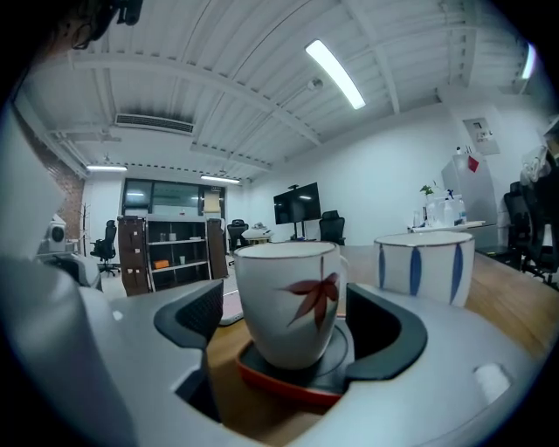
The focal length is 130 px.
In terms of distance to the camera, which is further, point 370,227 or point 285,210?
point 285,210

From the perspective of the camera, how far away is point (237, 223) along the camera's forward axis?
302.7cm

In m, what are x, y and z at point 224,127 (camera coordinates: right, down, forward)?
(-1.166, -1.859, 2.233)

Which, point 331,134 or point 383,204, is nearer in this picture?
point 383,204

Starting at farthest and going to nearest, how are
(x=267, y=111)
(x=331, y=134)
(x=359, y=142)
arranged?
(x=331, y=134) > (x=359, y=142) > (x=267, y=111)

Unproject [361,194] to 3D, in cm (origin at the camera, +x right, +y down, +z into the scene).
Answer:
(142.9, -45.9, 216.7)

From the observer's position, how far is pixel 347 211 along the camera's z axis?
2362mm

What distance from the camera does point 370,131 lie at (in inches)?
76.50

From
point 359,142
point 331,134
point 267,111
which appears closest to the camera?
point 267,111

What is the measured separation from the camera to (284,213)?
302.9 centimetres

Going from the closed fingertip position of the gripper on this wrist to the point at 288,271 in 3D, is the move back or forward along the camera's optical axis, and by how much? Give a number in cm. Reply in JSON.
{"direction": "back", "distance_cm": 2.8}

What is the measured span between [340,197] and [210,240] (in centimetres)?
238.5

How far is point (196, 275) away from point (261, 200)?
10.097 ft

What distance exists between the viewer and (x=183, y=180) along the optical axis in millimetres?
3739

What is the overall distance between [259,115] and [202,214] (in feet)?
11.900

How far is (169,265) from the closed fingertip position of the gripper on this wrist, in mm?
1863

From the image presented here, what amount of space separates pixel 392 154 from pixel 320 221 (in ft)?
5.876

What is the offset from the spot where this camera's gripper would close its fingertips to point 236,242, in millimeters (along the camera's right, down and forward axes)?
(-1100, 494, 2932)

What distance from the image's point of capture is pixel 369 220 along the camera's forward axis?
205.5cm

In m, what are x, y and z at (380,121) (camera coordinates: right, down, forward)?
(1.834, -1.834, 1.784)

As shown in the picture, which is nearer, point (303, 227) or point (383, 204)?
point (383, 204)

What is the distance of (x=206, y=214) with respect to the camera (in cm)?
418.5

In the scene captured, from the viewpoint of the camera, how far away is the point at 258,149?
10.400 feet

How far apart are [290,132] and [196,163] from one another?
2.842 metres

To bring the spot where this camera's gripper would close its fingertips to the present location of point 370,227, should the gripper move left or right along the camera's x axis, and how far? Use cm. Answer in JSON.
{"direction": "right", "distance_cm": 154.4}

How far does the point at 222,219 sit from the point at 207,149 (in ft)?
6.955

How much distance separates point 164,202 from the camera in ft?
11.126
